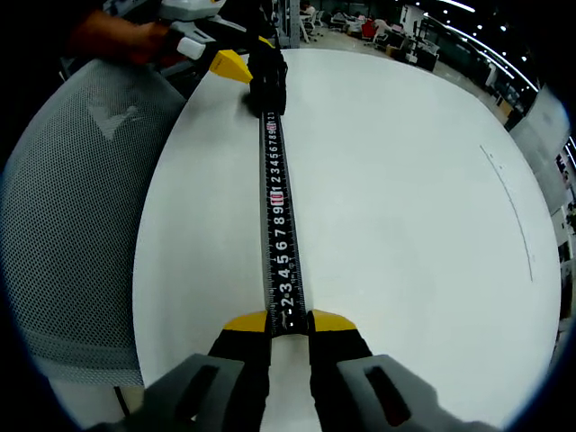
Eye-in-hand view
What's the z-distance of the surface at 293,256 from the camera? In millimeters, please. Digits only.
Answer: 126
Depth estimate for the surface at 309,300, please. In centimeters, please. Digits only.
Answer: 13.0
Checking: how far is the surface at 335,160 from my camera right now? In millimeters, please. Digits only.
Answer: 184
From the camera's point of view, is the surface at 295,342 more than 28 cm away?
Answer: No
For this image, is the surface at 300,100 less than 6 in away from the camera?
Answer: No
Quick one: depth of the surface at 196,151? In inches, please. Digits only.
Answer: 7.8
